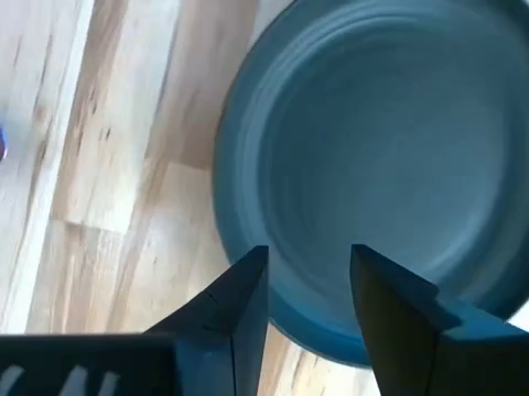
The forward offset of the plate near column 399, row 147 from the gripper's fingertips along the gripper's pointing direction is 15.0 cm.
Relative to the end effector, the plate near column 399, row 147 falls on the right.
